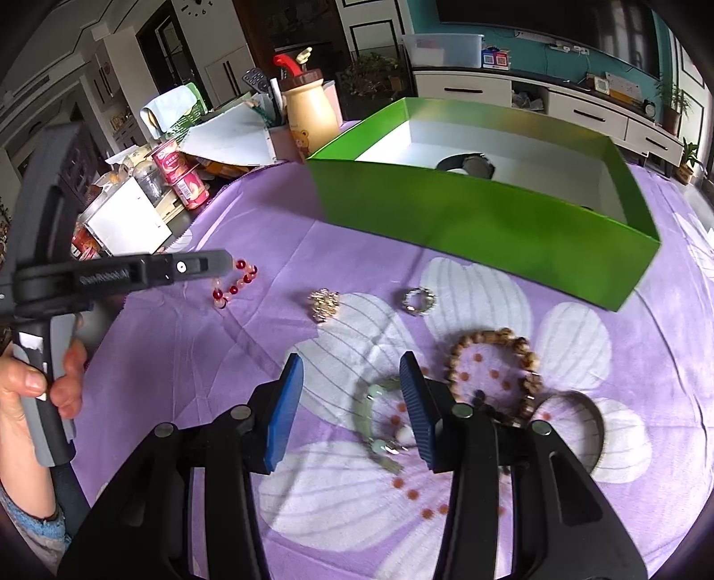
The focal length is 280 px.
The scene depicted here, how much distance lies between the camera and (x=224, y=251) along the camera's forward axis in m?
0.173

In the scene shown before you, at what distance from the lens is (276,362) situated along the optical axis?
180mm

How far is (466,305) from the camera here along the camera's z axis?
17.7 cm

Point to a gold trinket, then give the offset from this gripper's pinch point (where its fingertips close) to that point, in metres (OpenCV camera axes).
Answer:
(324, 304), offset (-0.022, -0.026, 0.064)

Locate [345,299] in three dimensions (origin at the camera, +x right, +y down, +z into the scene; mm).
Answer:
(-6, 7, 203)

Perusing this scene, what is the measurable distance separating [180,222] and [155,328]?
22.8 cm

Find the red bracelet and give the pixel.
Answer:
(234,280)

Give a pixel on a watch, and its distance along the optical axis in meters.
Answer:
[469,164], 0.254 meters

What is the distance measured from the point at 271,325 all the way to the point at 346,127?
41.5 cm

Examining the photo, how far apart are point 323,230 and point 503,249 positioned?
0.164 metres

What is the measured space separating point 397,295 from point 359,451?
0.109 metres

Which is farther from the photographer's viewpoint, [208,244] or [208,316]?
[208,244]

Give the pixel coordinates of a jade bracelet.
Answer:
[377, 423]

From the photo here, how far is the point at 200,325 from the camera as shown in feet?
0.715

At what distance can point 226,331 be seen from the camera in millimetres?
207

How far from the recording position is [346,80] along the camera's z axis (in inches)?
57.65

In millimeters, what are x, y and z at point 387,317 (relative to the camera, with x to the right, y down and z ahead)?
(23, 19, 185)

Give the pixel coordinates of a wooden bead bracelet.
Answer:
[496, 370]

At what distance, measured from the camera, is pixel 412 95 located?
57.68 inches

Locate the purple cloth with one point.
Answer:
[250,338]

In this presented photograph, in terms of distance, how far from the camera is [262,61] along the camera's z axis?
5.713 feet

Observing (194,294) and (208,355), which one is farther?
(194,294)

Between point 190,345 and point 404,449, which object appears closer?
point 404,449
